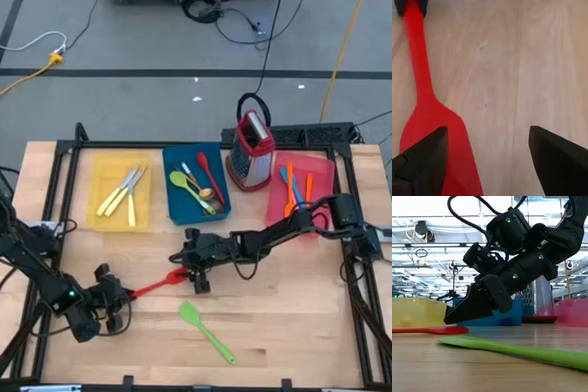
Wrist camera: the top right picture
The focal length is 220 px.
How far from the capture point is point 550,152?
0.087m

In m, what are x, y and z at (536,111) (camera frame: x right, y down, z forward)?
(0.030, 0.009, 0.148)

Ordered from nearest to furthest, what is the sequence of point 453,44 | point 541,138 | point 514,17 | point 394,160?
point 394,160 → point 541,138 → point 453,44 → point 514,17

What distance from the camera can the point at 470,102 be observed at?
0.467 ft

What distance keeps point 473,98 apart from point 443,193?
2.47 inches

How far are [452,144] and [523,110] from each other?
0.175 ft

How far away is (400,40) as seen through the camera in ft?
0.536

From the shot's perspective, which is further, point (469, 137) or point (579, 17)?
point (579, 17)

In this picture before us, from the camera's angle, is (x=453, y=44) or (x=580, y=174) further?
(x=453, y=44)

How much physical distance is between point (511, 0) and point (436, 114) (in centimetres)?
15.6

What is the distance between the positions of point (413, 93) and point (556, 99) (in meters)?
0.098

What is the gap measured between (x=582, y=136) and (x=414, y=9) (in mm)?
164

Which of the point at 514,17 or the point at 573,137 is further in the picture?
the point at 514,17

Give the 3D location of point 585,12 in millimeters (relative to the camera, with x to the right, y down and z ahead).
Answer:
(98, -89, 234)

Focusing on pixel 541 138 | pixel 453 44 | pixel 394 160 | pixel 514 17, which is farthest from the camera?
pixel 514 17

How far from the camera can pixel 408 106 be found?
131 millimetres

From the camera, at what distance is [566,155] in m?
0.076

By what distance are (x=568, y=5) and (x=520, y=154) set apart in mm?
181

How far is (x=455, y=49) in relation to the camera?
16.9 centimetres

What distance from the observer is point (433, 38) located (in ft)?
0.567

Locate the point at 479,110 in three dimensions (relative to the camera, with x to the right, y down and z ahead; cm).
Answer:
(-0.7, 0.8, 13.9)

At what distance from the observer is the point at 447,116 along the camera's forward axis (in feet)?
0.425

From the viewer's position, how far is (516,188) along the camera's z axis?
0.378ft
